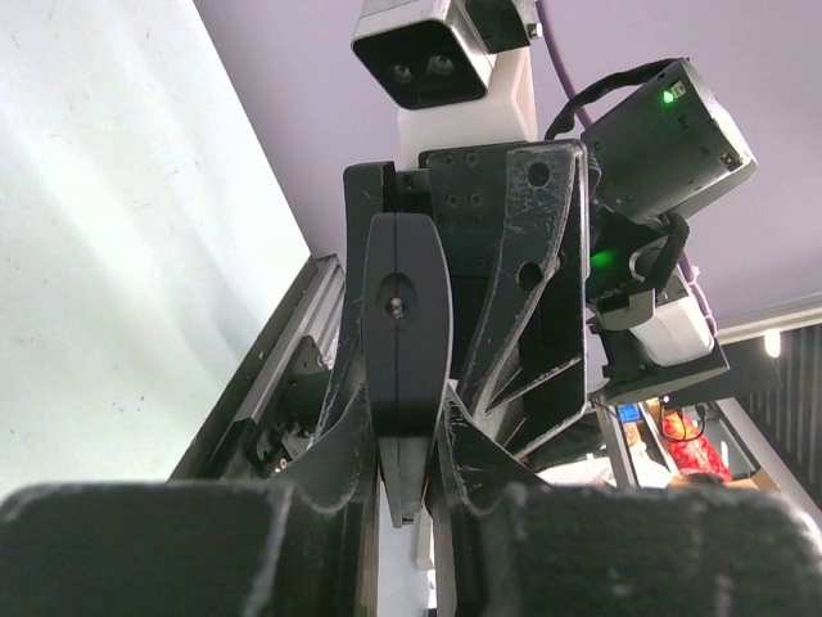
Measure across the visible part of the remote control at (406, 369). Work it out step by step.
Actual span: about 1.5 cm
Edges: (366, 369), (448, 369)
Span in pixels = 448 - 366 = 82 px
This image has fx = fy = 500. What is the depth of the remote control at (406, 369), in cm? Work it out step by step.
Depth = focal length * actual span / span in pixels = 500 * 1.5 / 82 = 9.1 cm
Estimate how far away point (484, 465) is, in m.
0.084
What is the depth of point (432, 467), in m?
0.105
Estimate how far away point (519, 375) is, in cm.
18.7
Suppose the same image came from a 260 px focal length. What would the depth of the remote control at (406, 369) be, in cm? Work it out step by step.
Depth = focal length * actual span / span in pixels = 260 * 1.5 / 82 = 4.8 cm
